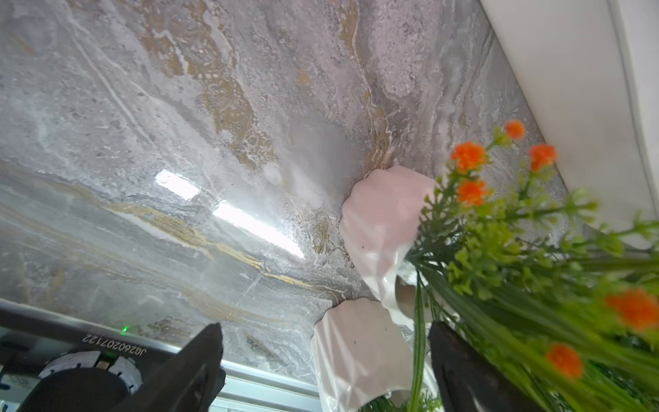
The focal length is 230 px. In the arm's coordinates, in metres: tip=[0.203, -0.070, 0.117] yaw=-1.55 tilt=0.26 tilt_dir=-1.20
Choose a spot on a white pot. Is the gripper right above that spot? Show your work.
White pot: pixel (364, 356)
Spot straight below the gripper: (295, 218)
Offset right in the picture ≈ 0.044 m
Offset up in the picture ≈ -0.095 m
Picture right, in the arm's axes = (cos(yaw), sin(yaw)) = (cos(-1.55), sin(-1.55)) = (0.021, -1.000)
Picture up, in the arm's axes = (-sin(yaw), cos(yaw)) = (1.000, 0.021)
Move = offset right * picture right + offset up * picture up = 0.044 * (0.021, -1.000) + (-0.095) * (1.000, 0.021) = (-0.094, -0.046) m
Goal = tip + move = (0.203, -0.070) + (-0.094, -0.046) = (0.109, -0.116) m
Distance to move = sqrt((-0.094)^2 + (-0.046)^2) = 0.105 m
Lined up (within 0.02 m)? 0.105 >= 0.02, so no
